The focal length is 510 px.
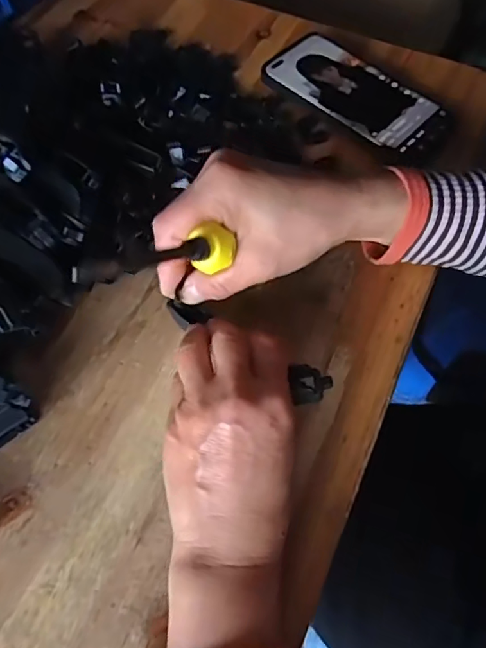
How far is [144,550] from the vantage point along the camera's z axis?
0.280 metres

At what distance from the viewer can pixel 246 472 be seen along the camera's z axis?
0.779ft

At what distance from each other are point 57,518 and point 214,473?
10.9cm

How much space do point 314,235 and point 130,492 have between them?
0.581ft

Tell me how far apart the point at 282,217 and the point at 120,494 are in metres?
0.179

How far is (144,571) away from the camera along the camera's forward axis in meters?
0.274

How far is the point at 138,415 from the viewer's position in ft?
1.044

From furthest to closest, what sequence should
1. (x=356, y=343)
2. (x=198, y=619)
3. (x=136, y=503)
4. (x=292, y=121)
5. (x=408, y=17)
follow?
(x=408, y=17), (x=292, y=121), (x=356, y=343), (x=136, y=503), (x=198, y=619)

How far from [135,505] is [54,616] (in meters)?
0.063

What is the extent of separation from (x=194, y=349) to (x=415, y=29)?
3.095 feet

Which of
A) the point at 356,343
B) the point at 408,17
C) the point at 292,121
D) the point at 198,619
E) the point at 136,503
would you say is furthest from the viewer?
the point at 408,17

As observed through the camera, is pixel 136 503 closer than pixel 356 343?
Yes

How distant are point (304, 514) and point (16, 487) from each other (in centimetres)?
16.3

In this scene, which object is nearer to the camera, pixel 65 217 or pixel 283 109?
pixel 65 217

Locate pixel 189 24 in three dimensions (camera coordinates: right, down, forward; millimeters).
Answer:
(-47, -290, 506)

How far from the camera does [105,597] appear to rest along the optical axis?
270 mm

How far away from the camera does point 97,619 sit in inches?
10.45

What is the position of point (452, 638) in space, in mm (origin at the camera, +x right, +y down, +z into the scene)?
(138, 204, 315)

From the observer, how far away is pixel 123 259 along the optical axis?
0.369 m

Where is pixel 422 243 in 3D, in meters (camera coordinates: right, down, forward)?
(0.114, -0.050, 0.306)

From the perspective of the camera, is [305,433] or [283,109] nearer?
[305,433]

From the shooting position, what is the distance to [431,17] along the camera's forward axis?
2.959ft

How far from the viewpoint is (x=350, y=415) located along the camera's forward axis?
304 millimetres
